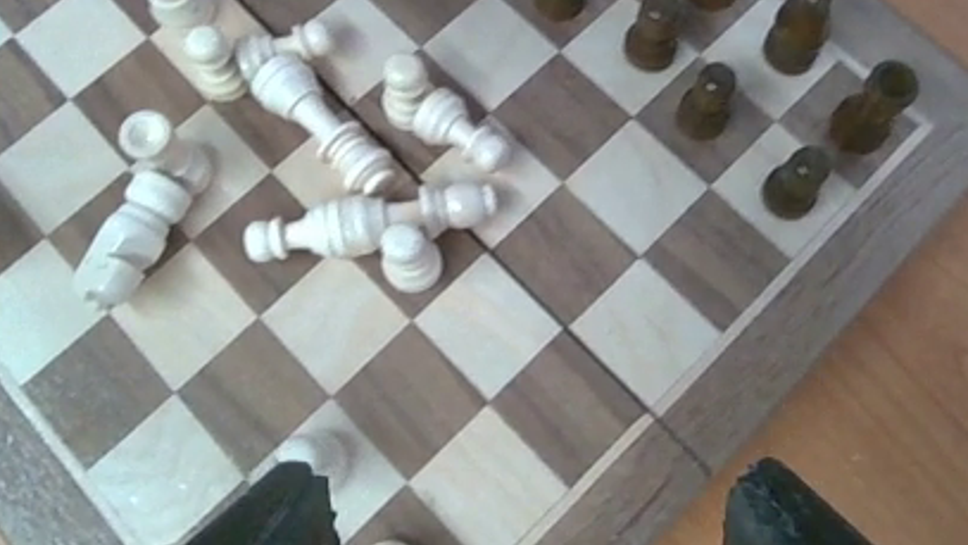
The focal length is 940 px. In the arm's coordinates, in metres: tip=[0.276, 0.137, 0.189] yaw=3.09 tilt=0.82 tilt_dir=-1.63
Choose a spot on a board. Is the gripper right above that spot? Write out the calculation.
Board: at (533, 410)
Spot straight below the gripper: (521, 532)
Gap right in the image ≈ 0.003 m
Gap up in the image ≈ 0.031 m
Image right, in the arm's axes = (cos(yaw), sin(yaw)) = (cos(3.09), sin(3.09)) = (-0.999, 0.052)
Image up, in the arm's axes = (-sin(yaw), cos(yaw)) = (-0.052, -0.999)
Move = gap right * image right + gap up * image up = 0.003 * (-0.999, 0.052) + 0.031 * (-0.052, -0.999) = (-0.005, -0.031) m
New position = tip + move = (0.276, 0.137) + (-0.005, -0.031) = (0.271, 0.106) m
Length of the move = sqrt((-0.005)^2 + (-0.031)^2) = 0.031 m
Lined up (within 0.02 m)? 0.031 >= 0.02, so no
